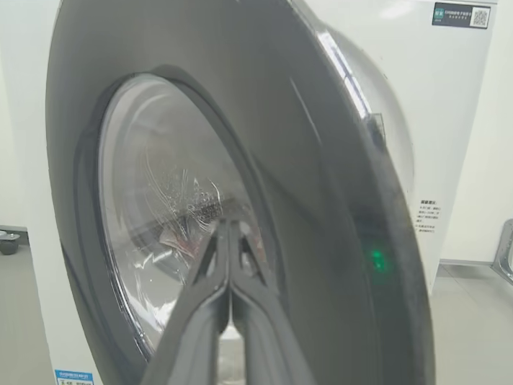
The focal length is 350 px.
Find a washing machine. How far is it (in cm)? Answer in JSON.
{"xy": [275, 60], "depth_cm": 10.2}
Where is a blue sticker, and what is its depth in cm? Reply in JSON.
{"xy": [73, 381], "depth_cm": 56.2}
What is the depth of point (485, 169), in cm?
103.2
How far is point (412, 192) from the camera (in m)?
0.423
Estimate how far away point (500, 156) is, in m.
1.019
